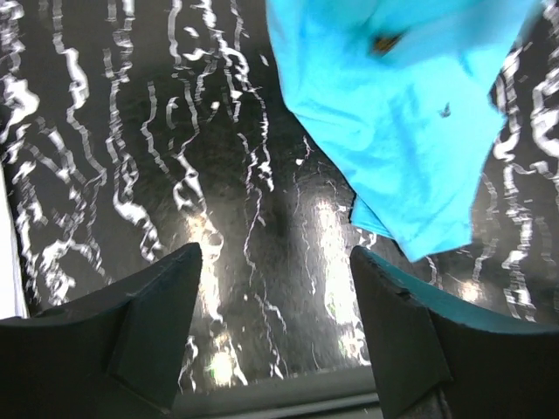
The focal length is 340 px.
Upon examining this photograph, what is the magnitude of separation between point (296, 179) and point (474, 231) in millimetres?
172

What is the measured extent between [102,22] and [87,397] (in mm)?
333

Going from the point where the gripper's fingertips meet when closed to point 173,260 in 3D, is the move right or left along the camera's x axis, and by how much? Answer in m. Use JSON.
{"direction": "left", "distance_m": 0.036}

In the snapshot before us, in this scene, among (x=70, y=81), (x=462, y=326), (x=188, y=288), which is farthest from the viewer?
(x=70, y=81)

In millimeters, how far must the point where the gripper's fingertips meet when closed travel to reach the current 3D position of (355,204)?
170

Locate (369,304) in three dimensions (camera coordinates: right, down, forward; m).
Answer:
(0.033, 0.034, 0.127)

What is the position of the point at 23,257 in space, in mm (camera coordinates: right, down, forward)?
(-235, 41, 307)

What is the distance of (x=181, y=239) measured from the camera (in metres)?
0.309

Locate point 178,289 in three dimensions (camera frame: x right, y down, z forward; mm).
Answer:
(-35, 26, 116)

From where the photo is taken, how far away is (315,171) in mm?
308

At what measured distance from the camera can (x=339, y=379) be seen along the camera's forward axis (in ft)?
1.053

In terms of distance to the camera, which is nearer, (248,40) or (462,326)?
(462,326)

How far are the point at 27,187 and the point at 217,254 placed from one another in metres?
0.182

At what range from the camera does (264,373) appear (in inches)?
12.43

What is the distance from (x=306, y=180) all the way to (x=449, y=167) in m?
0.123

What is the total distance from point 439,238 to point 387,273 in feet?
0.672

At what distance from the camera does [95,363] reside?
65 mm

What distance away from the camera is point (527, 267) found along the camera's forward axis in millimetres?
315

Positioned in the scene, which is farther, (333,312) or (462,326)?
(333,312)

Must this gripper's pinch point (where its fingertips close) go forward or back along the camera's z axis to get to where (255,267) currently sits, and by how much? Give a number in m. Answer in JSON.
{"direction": "forward", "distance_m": 0.162}

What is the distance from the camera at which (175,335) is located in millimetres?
114

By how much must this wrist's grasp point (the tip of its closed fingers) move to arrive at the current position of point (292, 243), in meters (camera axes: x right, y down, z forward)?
(0.012, 0.008, 0.161)

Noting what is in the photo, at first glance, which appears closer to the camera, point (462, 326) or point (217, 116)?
point (462, 326)

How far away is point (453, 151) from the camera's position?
0.289 meters

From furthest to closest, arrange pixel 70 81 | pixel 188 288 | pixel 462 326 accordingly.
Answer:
pixel 70 81 > pixel 188 288 > pixel 462 326

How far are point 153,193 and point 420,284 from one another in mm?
260

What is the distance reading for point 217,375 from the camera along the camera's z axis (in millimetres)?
315
